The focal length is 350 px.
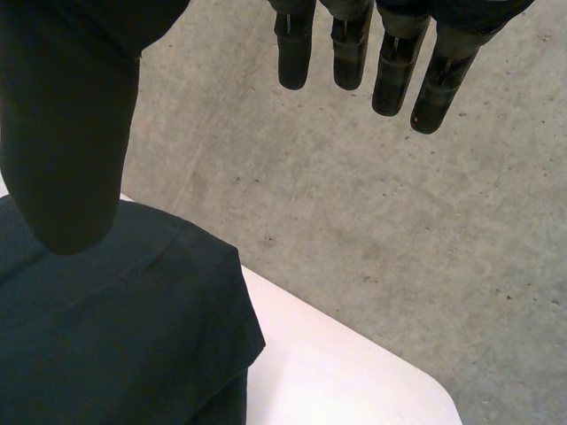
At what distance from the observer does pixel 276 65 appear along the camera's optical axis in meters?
0.638

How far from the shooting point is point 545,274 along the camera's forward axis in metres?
0.608

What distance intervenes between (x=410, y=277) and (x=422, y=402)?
21.0cm

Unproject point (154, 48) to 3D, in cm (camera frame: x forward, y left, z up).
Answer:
(67.7, 24.6, 31.6)

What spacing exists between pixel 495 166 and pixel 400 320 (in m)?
0.332

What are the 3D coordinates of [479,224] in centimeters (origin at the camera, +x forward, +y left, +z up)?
(61.5, -35.4, -2.6)

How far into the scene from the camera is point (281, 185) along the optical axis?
676 millimetres

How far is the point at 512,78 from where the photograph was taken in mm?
565

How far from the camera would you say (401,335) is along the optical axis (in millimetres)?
680

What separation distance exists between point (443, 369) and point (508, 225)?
305mm

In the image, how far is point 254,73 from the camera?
0.648 meters

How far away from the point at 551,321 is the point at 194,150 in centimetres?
73.7

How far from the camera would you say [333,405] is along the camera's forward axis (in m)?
0.462

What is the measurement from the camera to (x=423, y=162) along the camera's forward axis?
2.022ft

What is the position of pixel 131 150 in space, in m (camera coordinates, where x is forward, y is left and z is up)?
(0.728, 0.311, 0.125)

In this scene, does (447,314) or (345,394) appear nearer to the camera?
(345,394)

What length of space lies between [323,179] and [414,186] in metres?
0.163

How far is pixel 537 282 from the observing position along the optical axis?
2.011 ft

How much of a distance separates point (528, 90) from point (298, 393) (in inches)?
23.17

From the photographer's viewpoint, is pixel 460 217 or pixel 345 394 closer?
pixel 345 394
